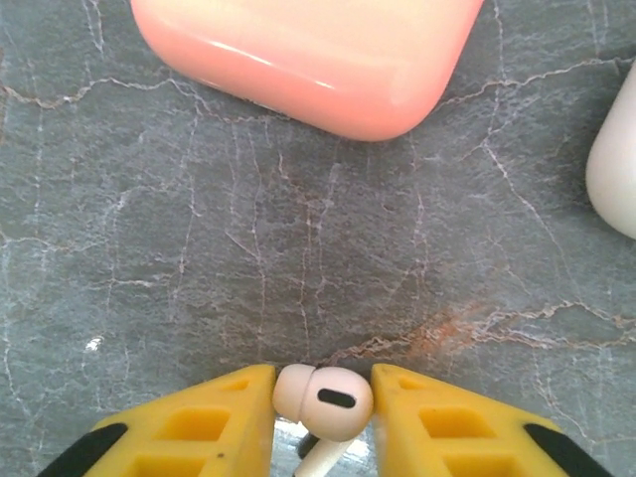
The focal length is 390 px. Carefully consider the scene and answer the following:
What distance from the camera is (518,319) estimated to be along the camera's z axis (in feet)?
0.293

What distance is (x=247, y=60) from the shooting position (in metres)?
0.066

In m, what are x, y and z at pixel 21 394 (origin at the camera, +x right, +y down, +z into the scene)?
(-0.076, 0.040, 0.098)

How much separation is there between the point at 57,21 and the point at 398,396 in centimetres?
10.5

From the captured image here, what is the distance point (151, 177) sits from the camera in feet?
0.287

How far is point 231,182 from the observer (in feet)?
0.285

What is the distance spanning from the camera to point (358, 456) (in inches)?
3.79

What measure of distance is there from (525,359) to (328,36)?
0.269ft

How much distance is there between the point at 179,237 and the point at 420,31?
0.065m

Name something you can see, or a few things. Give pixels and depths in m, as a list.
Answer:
- bud (320,400): 0.081 m
- pink case (309,55): 0.064 m

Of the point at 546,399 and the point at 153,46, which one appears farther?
the point at 546,399

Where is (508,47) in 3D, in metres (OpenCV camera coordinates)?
(0.039, -0.039, 0.080)

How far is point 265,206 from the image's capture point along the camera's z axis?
87 mm

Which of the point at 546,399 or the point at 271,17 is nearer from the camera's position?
the point at 271,17

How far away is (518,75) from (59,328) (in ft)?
0.395

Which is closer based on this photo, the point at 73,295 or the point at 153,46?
the point at 153,46

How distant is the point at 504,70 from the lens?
3.18 inches

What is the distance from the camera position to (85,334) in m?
0.094
